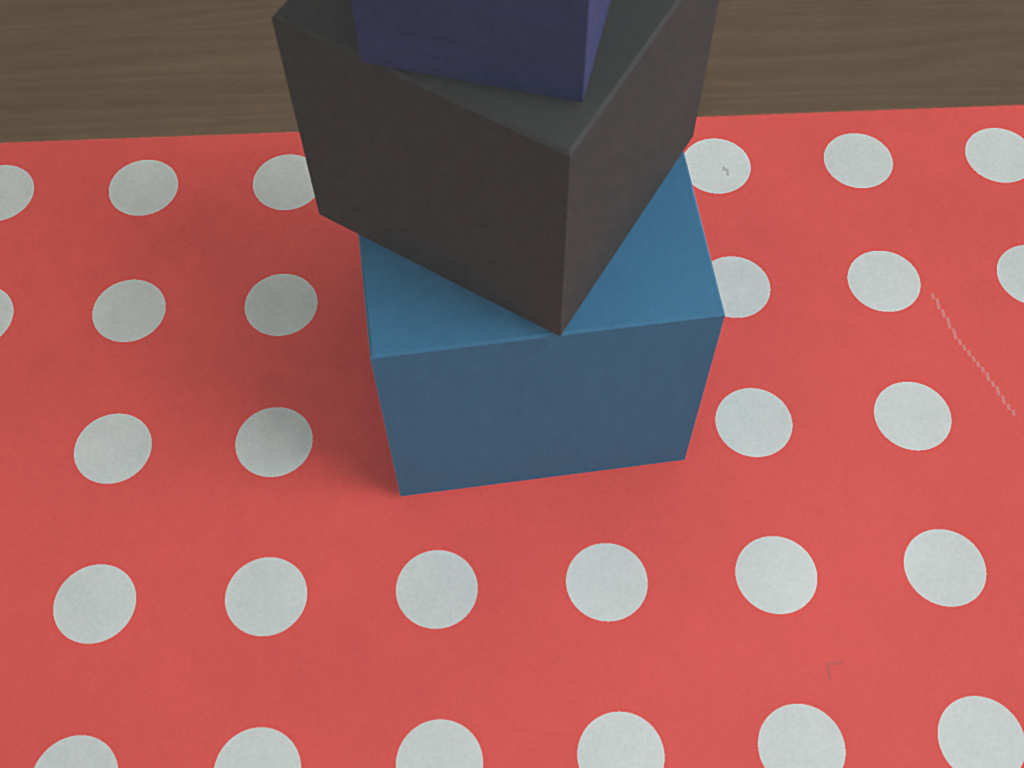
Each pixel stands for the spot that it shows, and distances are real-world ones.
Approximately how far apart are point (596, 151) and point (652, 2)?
2.1cm

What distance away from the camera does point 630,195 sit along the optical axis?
0.190 meters

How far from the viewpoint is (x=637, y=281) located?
19.7cm

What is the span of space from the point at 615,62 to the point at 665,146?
0.124ft

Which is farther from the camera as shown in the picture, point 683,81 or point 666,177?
point 666,177

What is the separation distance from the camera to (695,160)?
0.277 metres

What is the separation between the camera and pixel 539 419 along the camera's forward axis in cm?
21.8

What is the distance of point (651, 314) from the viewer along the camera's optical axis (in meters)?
0.195

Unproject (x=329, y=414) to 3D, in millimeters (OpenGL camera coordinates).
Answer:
(-36, -6, -249)

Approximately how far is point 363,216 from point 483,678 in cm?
8.6

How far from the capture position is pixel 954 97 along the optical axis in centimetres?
127.5

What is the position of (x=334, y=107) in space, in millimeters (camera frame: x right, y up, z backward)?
(-25, 38, -174)

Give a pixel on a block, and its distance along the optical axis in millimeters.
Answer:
(497, 153), 161 millimeters

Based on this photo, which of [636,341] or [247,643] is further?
[247,643]

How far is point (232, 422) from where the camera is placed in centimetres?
24.8

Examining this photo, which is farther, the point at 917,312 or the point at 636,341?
the point at 917,312

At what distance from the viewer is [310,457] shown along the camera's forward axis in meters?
0.244

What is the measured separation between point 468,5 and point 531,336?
0.198 feet
